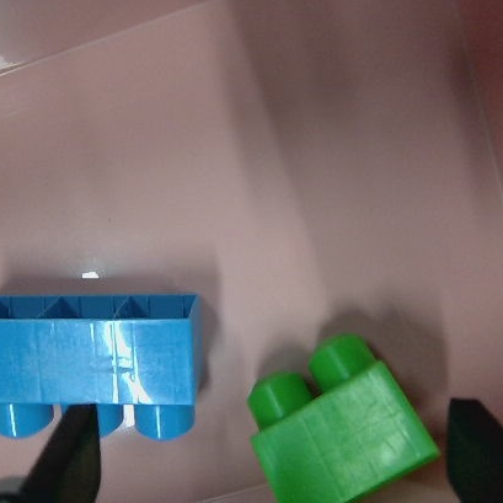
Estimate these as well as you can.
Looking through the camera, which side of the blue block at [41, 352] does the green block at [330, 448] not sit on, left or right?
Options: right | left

left

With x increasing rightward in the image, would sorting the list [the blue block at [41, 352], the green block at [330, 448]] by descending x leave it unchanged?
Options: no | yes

no

